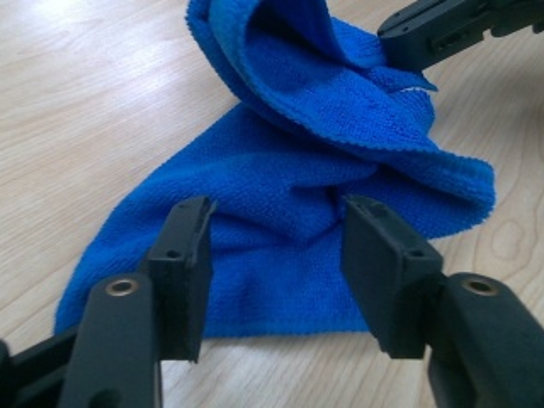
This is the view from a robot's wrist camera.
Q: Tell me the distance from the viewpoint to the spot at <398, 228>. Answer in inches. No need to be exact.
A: 3 in
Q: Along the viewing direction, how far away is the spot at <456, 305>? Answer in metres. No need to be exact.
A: 0.07 m
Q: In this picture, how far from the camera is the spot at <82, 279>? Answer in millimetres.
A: 104 mm
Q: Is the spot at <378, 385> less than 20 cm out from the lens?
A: yes
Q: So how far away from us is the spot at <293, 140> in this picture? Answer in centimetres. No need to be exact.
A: 15 cm
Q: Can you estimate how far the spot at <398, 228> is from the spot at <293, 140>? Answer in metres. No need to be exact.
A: 0.08 m
